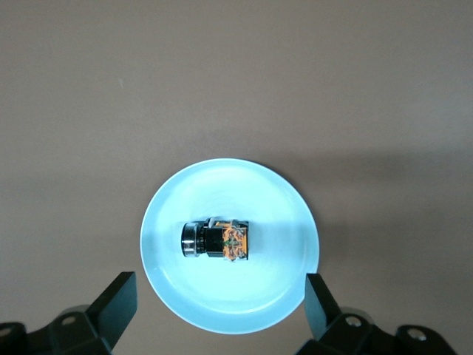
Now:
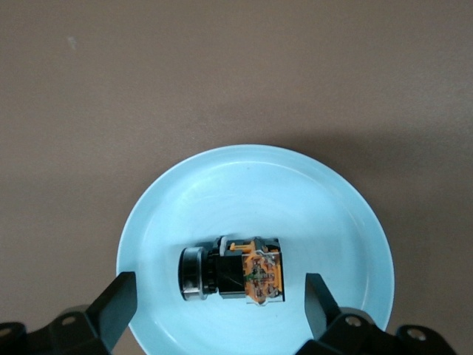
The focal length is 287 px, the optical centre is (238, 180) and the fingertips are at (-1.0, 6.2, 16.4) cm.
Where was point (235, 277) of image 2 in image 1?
[217, 242]
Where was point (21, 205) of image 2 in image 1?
[75, 190]
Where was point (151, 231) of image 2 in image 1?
[164, 211]
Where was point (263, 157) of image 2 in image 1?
[242, 167]
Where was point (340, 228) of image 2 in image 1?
[289, 217]
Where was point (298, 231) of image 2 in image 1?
[262, 218]
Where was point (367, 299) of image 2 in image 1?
[304, 266]
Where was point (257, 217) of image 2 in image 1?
[236, 206]
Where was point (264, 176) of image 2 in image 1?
[243, 179]
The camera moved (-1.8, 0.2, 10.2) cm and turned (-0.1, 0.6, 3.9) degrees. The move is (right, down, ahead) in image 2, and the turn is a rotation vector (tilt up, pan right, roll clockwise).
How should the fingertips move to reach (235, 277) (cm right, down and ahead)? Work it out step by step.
Same point in image 1: (217, 242)
Lens distortion: small
With the camera's turn undone = (217, 242) rotated by (0.1, -0.6, -3.9) degrees = (218, 243)
Disparity in y = 243 - 277 = -34 px
Pixels from centre = 243 - 180 = 63 px
Depth = (focal length * move down - pixels from centre * move ahead) / disparity = (287 * 0.2 - 63 * 10.2) / (-34) = (57.4 - 642.6) / (-34) = -585.2 / (-34) = 17.2 cm
Right of the camera = (x - centre x) * depth / focal length = (235 - 238) * 17.2 / 287 = -0.2 cm
Down from the camera = (y - centre y) * depth / focal length = (277 - 180) * 17.2 / 287 = 5.8 cm
From the fingertips = (right, down, depth) - fingertips = (-0.2, 5.8, 17.2) - (-1.0, 6.2, 16.4) = (0.8, -0.4, 0.8) cm
Between the fingers? maybe
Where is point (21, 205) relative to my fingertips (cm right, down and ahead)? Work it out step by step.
Same point in image 1: (75, 190)
Lens distortion: small
With the camera's turn undone = (75, 190) rotated by (0.1, -0.6, -3.9) degrees = (72, 201)
Disparity in x = 72 - 21 = 51 px
Pixels from centre = 72 - 238 = -166 px
Depth = (focal length * move right - pixels from centre * move ahead) / disparity = (287 * (-1.8) - (-166) * 10.2) / 51 = (-516.6 - (-1693.2)) / 51 = 1176.6 / 51 = 23.1 cm
Right of the camera: about -17.8 cm
Down from the camera: about 2.0 cm
From the fingertips = (right, down, depth) - fingertips = (-17.8, 2.0, 23.1) - (-1.0, 6.2, 16.4) = (-16.8, -4.2, 6.7) cm
Between the fingers? no
